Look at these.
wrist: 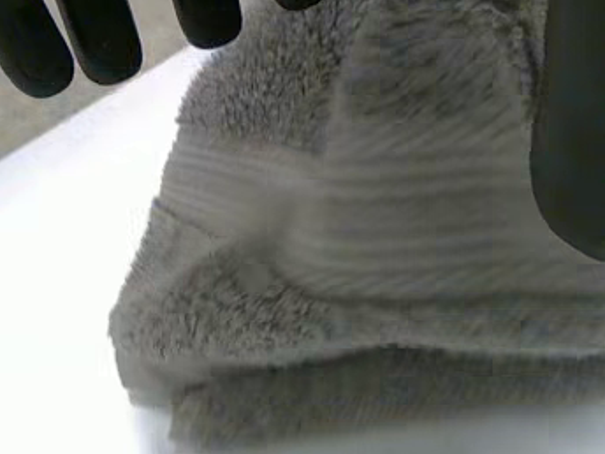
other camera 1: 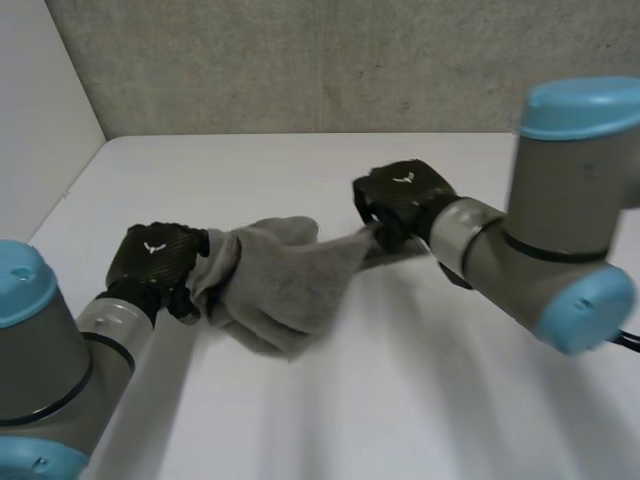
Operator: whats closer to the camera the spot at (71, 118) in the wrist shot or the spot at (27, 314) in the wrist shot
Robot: Pretty sure it's the spot at (27, 314) in the wrist shot.
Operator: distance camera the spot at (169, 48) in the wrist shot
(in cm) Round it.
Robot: About 69 cm from the camera.
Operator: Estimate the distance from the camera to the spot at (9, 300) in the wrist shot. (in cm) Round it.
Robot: That's 43 cm.
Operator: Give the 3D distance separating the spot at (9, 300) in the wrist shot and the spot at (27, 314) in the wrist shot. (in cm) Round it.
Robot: Roughly 3 cm in a straight line.
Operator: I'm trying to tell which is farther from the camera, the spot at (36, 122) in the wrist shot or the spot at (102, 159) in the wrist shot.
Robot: My answer is the spot at (36, 122) in the wrist shot.
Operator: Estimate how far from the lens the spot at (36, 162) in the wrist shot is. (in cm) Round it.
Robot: The camera is 61 cm from the spot at (36, 162) in the wrist shot.
